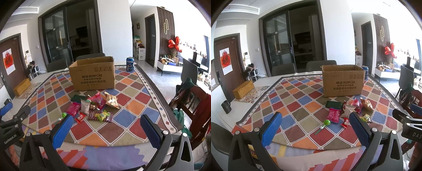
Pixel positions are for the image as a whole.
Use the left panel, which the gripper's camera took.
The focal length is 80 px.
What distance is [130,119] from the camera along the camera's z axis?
10.92 inches

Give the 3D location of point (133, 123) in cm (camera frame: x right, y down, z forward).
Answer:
(9.6, 11.6, 25.8)

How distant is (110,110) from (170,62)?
2477 mm

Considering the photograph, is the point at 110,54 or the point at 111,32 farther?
the point at 110,54

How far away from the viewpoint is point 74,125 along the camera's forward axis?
0.274 meters

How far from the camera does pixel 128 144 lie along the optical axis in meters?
0.199

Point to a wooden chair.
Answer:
(199, 92)

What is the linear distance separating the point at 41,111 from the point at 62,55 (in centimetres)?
176.9

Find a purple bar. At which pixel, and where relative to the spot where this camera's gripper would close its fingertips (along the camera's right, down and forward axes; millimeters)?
(93,116), offset (-51, 61, 169)

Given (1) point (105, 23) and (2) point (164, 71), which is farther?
(2) point (164, 71)

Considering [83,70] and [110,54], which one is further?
[110,54]

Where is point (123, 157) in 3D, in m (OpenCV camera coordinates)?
(0.048, 0.190, 0.167)

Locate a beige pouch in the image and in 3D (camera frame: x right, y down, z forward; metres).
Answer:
[85,106], at (-0.082, 0.062, 0.303)

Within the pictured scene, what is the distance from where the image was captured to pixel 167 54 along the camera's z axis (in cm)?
192.2

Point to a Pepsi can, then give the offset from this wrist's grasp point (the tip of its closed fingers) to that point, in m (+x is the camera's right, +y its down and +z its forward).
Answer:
(130, 64), offset (0.180, -0.236, 0.453)

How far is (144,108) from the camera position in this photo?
0.310 metres

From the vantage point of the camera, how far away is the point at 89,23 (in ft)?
4.196

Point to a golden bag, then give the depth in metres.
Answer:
(112,102), 0.312 metres

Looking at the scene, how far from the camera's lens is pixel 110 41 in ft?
4.417

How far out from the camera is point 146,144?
0.186 m

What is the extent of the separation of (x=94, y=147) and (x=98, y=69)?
321 millimetres

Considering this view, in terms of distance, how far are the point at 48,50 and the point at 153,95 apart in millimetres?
2309
